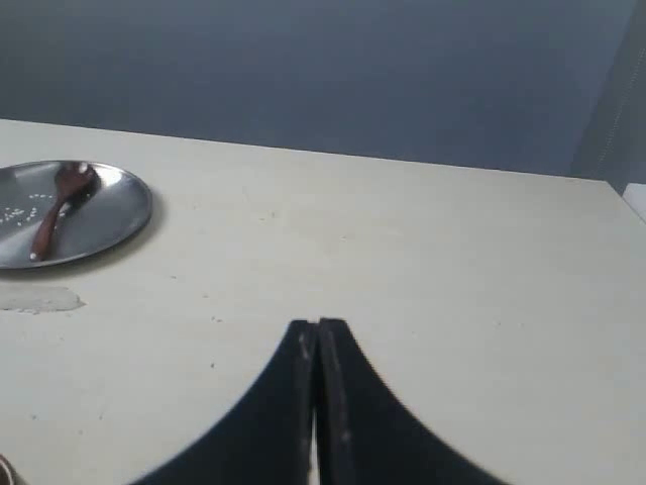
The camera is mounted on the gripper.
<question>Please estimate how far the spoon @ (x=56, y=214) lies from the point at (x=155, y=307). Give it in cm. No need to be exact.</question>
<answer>About 17 cm apart.</answer>
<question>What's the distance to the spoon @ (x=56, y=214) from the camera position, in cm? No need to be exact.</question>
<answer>Depth: 49 cm.</answer>
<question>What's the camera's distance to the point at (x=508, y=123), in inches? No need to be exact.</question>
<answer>That's 37 in.</answer>
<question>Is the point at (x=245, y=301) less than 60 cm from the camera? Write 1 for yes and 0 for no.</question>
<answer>1</answer>
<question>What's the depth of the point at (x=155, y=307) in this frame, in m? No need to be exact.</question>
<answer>Estimated at 0.42 m.</answer>
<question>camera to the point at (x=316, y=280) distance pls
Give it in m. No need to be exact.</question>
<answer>Its depth is about 0.46 m.</answer>
